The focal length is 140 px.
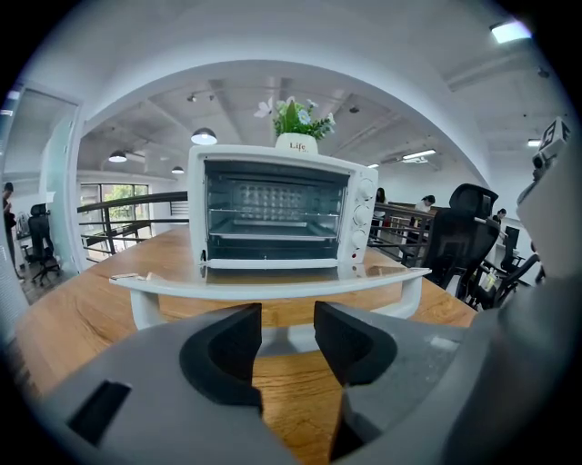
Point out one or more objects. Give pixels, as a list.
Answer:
- handle [272, 285]

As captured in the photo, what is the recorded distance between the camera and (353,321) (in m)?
0.07

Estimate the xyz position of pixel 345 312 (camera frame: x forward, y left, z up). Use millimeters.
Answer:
(78, -35, -52)

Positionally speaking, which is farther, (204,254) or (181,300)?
(204,254)

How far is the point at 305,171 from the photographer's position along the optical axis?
283 millimetres

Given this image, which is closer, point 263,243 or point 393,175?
point 263,243

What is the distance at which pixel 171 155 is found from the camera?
409.9cm

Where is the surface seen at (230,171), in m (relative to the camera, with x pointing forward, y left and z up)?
(0.283, 0.137, 0.140)

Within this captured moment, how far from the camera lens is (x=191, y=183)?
8.65 inches

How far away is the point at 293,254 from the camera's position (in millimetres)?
323

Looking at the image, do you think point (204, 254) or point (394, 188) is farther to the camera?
point (394, 188)

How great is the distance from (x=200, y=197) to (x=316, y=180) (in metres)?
0.28

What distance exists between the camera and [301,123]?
0.962ft

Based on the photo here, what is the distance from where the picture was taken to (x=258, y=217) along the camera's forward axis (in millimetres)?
509

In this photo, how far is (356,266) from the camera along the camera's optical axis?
357mm

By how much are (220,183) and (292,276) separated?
0.989 ft

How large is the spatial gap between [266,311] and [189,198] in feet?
0.82

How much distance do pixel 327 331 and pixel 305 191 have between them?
47.6 centimetres
